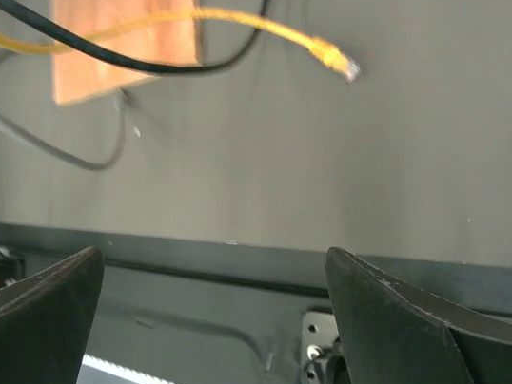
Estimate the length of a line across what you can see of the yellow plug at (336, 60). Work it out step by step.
Actual size ~ 4.5 cm
Opposite edges: (312, 40), (355, 76)
Apparent size = sqrt((355 - 312)**2 + (76 - 40)**2) = 56 px
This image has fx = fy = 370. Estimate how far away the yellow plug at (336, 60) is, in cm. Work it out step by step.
Distance = focal length * actual size / apparent size = 370 * 4.5 / 56 = 29.7 cm
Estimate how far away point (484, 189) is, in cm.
26.6
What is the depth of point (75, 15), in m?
0.468
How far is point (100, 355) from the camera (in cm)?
45.3
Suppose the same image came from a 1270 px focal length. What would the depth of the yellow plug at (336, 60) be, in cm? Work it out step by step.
Distance = focal length * actual size / apparent size = 1270 * 4.5 / 56 = 102.1 cm
